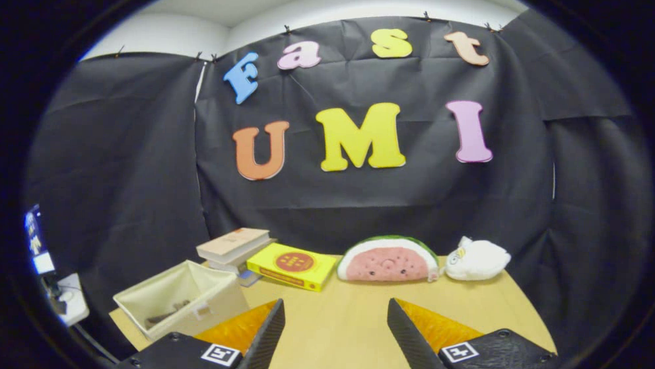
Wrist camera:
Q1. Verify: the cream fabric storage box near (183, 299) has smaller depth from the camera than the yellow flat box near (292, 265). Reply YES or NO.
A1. YES

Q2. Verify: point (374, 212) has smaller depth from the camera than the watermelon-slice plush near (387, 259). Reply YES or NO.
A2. NO

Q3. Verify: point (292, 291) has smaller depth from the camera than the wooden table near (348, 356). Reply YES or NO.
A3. NO

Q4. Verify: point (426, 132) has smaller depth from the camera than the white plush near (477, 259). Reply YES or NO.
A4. NO

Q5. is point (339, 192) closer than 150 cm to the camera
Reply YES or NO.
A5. YES

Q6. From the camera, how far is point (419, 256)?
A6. It's 20.4 in away.

